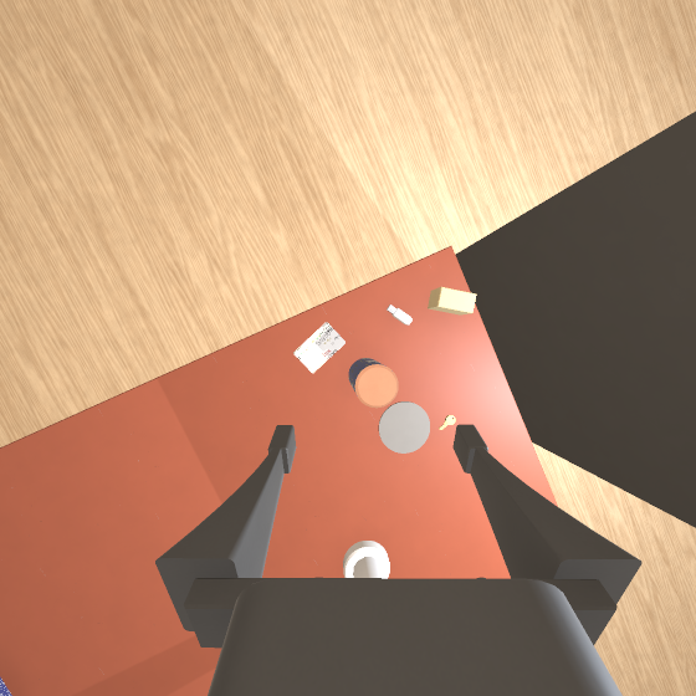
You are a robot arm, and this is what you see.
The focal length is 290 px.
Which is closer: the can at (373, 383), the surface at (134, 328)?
can at (373, 383)
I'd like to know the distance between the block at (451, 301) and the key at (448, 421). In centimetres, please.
23.4
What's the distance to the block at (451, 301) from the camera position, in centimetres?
50.4
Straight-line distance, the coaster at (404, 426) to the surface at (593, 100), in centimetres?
197.9
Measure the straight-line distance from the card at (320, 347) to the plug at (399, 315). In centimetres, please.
16.0
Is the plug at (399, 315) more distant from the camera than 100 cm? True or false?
False
